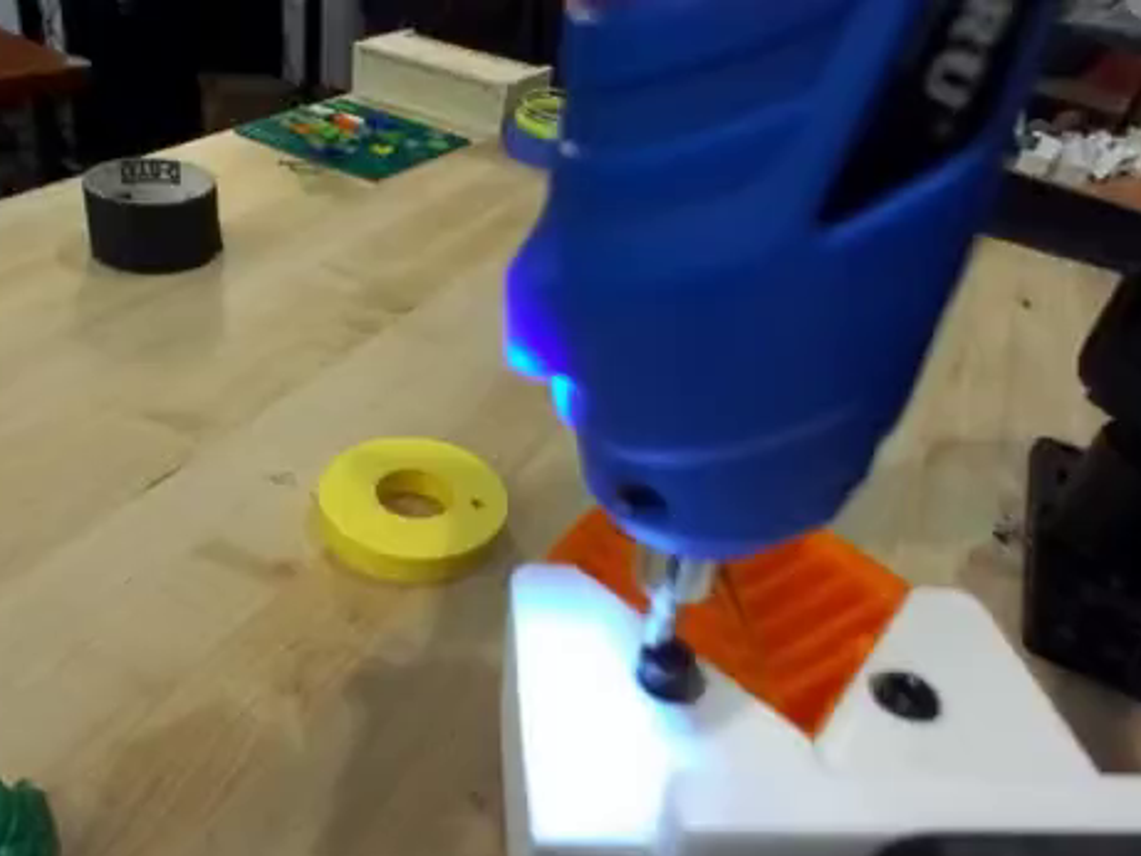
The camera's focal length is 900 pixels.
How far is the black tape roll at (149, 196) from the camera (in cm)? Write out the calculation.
True span: about 8.0 cm
Edges: (87, 215), (216, 215)
Apparent span = 216 - 87 = 129 px
Depth = focal length * true span / apparent span = 900 * 8.0 / 129 = 55.8 cm
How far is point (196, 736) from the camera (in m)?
0.323
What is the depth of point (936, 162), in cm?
10.3
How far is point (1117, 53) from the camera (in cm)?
163.2
